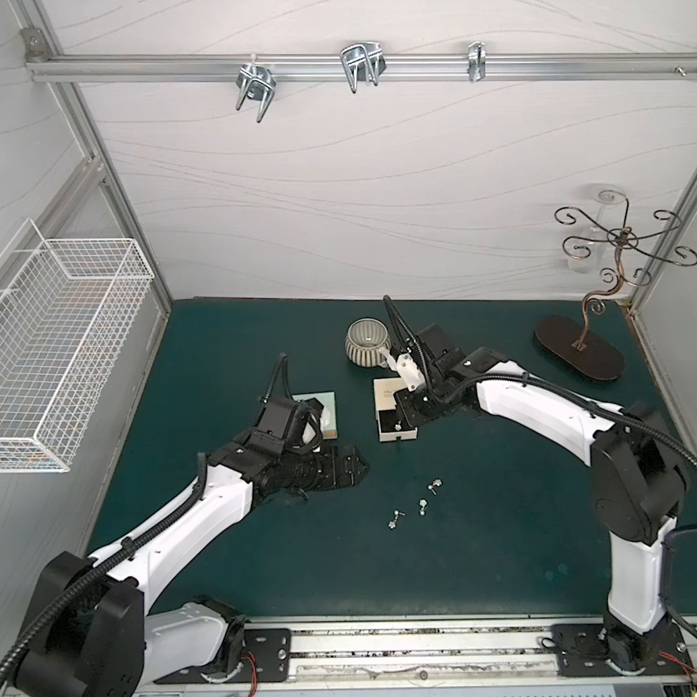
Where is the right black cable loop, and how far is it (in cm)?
(682, 619), 67.3 cm
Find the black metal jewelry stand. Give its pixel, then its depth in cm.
(595, 358), 112.6 cm
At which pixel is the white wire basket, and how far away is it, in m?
(21, 375), 0.698 m
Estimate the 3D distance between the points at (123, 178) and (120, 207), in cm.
5.9
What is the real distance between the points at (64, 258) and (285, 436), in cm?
48.4
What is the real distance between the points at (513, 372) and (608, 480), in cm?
18.9
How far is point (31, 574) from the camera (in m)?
0.775
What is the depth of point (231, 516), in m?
0.563
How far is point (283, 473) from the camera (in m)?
0.651
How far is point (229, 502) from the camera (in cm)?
55.1
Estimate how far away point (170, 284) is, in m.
1.222
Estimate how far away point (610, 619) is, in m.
0.676
